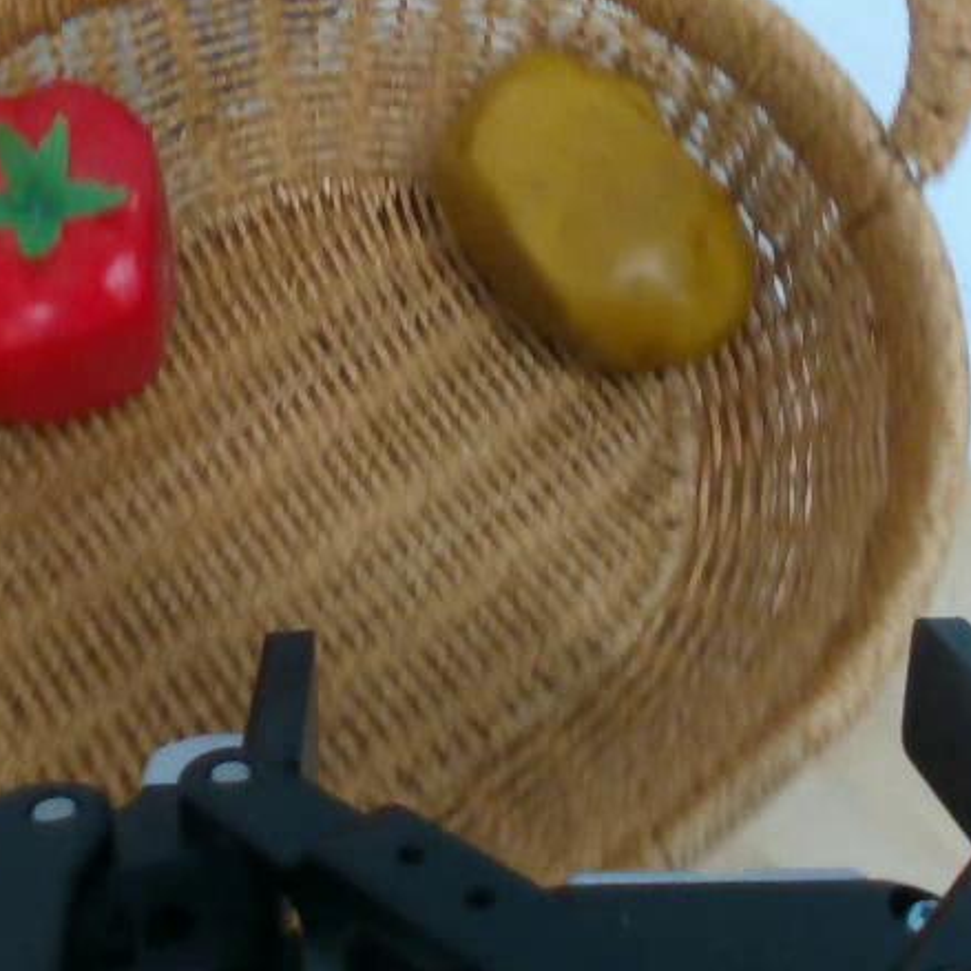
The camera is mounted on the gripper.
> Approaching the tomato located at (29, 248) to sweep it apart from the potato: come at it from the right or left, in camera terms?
right
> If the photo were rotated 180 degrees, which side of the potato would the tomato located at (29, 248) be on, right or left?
right
